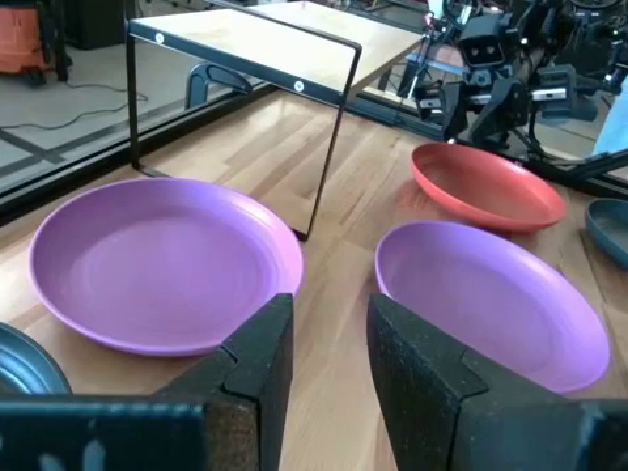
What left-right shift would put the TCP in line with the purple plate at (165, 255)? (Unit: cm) 11.9 to the left
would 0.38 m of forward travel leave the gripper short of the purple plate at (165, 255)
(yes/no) no
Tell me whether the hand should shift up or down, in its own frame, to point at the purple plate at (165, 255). down
